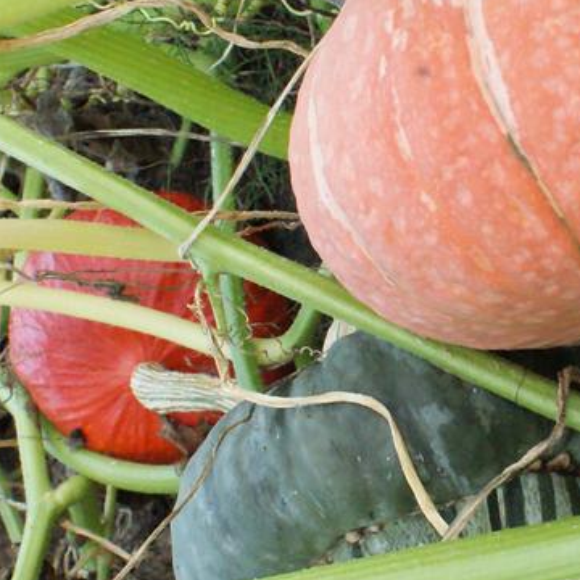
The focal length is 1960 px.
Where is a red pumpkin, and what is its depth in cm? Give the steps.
Position in the image: (113, 352)
Endpoints: (42, 413), (200, 207)
Size in pixels = √((200 − 42)² + (413 − 207)²) = 260 px
True size ≈ 12.3 cm
Depth = focal length × true size ÷ size in pixels = 1960 × 12.3 ÷ 260 = 92.7 cm
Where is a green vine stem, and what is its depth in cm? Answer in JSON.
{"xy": [273, 265], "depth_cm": 77.6}
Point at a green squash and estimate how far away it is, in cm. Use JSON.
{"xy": [369, 511], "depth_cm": 75.7}
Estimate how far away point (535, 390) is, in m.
0.756
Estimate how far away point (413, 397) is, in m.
0.765
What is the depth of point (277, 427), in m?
0.774
